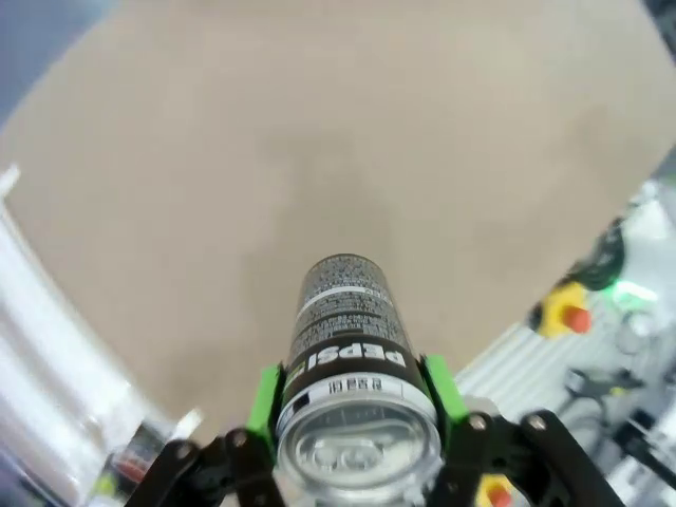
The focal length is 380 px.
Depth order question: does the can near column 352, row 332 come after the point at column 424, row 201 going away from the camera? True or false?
False.
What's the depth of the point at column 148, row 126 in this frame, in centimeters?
About 33.2 centimeters.
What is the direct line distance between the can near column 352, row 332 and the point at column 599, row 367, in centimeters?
About 72.6 centimeters.
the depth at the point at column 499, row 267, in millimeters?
About 410 millimeters.
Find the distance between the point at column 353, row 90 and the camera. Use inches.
About 14.0 inches.
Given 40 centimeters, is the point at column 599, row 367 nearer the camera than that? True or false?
False.
